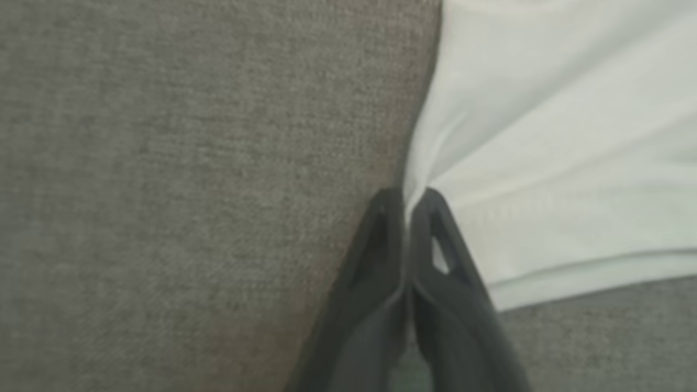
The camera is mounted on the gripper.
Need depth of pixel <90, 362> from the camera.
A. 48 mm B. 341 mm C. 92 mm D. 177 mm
C
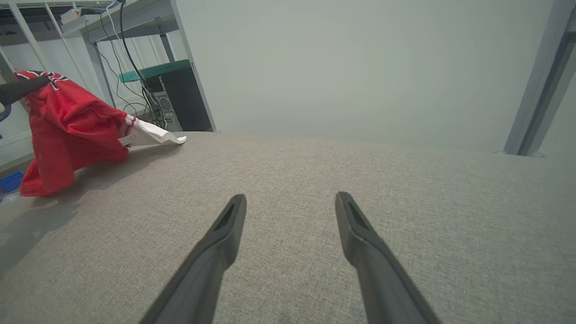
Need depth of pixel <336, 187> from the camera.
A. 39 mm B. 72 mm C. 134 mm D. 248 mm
D
